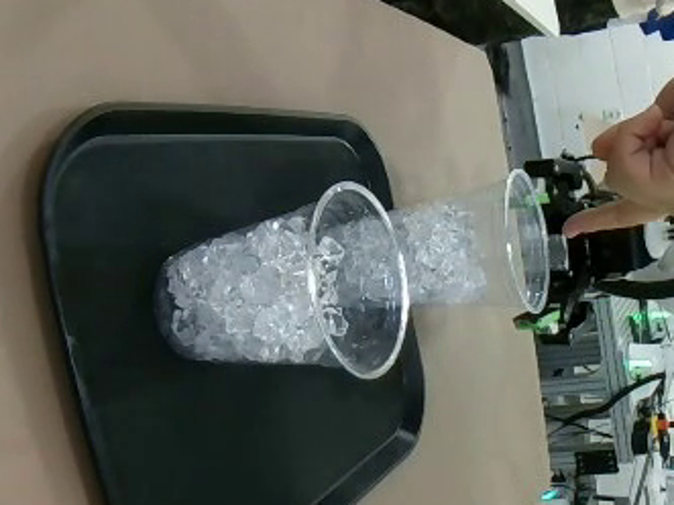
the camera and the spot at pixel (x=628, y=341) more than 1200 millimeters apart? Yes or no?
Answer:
Yes.
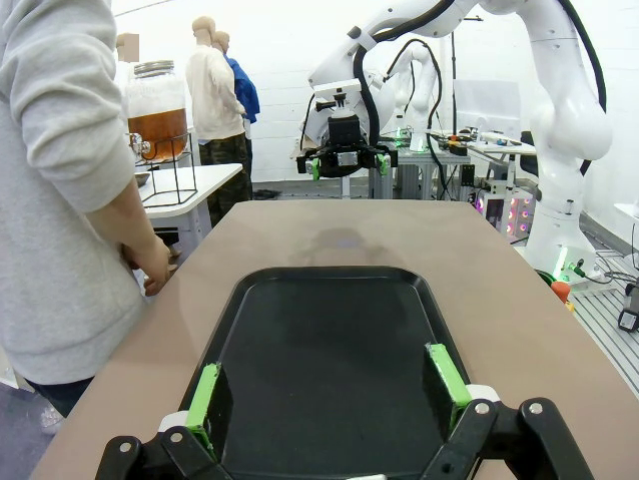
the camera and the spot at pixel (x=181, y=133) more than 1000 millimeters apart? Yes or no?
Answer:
No.
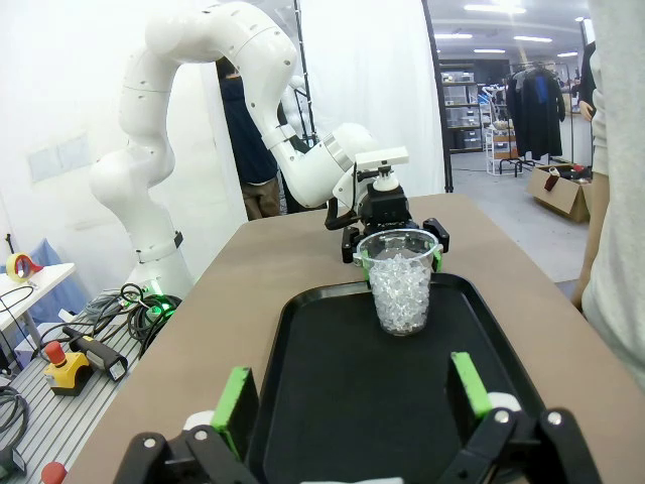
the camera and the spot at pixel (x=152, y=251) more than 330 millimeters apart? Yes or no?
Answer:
Yes.
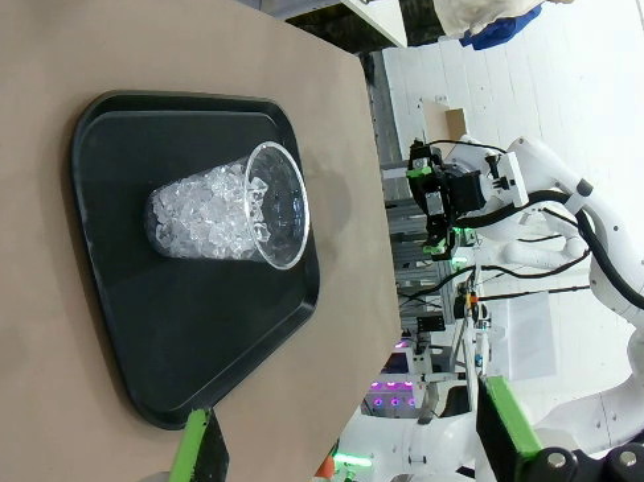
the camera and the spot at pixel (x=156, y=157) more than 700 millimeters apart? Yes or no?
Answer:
No.
